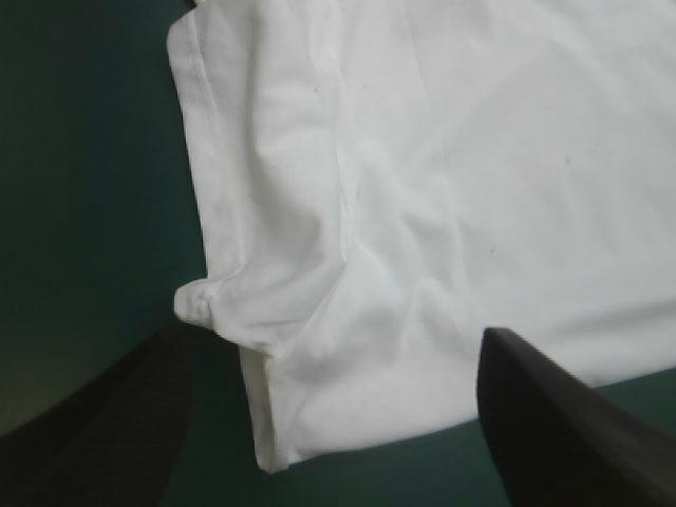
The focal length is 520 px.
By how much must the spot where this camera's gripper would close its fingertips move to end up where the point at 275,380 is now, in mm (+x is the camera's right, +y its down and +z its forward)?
(-27, 36, 111)

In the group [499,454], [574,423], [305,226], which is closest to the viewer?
[574,423]

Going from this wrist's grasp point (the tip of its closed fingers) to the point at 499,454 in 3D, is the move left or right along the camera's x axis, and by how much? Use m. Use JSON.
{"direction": "right", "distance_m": 0.032}

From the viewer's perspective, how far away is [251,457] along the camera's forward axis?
25.8 centimetres

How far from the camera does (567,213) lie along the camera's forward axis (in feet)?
0.999

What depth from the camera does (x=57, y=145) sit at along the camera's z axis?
0.920ft

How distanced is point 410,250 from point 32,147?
0.682ft

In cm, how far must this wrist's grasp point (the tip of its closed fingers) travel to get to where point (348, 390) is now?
14.8

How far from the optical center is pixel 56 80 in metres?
0.288

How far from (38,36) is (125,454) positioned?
0.925 feet

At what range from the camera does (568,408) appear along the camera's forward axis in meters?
0.083

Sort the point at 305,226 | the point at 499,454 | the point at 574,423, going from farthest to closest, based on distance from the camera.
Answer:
the point at 305,226 > the point at 499,454 > the point at 574,423

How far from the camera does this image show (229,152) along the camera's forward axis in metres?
0.283

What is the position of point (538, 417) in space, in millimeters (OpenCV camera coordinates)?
(35, 33, 90)

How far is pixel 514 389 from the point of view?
99 mm

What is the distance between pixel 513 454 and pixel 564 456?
0.022 meters

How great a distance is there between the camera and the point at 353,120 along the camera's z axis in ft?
0.964

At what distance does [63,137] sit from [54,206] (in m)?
0.038

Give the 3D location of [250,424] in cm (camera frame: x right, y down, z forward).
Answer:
(-4.1, 9.8, 26.0)

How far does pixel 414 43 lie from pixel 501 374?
10.05 inches

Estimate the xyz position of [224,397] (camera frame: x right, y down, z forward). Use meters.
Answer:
(-0.054, 0.085, 0.262)

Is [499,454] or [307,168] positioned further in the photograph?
[307,168]

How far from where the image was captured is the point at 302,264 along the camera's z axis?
0.242m

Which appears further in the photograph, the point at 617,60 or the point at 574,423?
the point at 617,60

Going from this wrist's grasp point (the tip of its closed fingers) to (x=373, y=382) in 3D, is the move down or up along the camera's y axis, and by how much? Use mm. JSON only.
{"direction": "down", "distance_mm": 47}

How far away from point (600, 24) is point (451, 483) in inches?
11.44

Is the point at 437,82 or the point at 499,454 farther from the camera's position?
the point at 437,82
